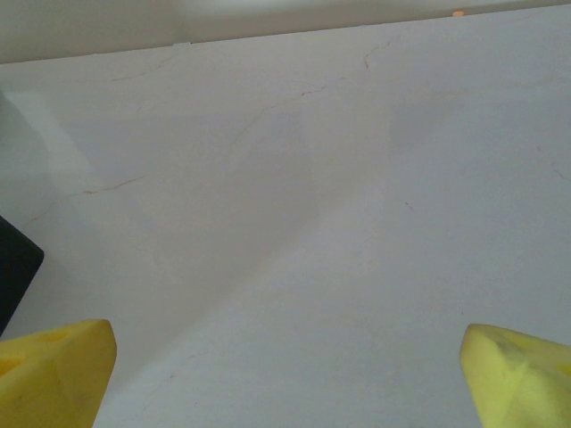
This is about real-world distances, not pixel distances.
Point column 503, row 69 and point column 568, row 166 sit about 0.113 m from each other.
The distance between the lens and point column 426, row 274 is 0.178 m.
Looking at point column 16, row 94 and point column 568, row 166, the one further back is point column 16, row 94.
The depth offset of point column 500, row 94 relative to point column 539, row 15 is -0.066 m.
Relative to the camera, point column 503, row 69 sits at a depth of 0.278 m.
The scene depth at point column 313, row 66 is 0.330 m.
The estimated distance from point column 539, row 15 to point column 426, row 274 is 0.310 m.
